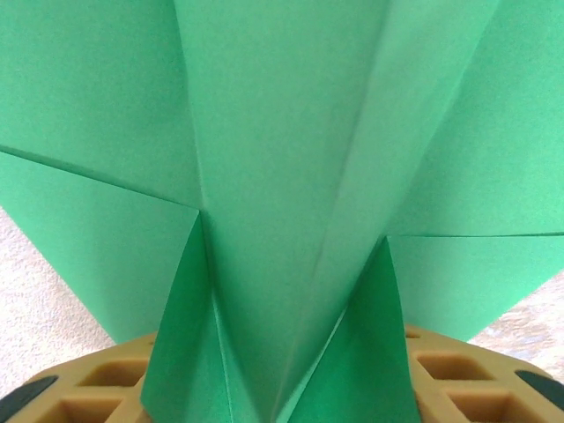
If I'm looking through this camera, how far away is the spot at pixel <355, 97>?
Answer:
approx. 6.3 cm
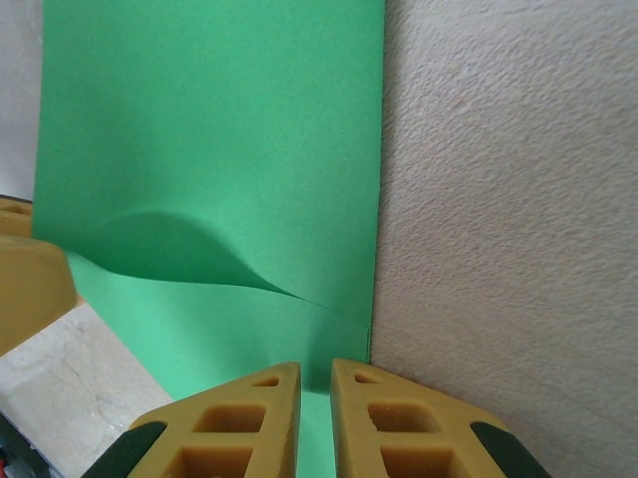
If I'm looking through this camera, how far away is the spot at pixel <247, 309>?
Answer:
approx. 10.0 cm
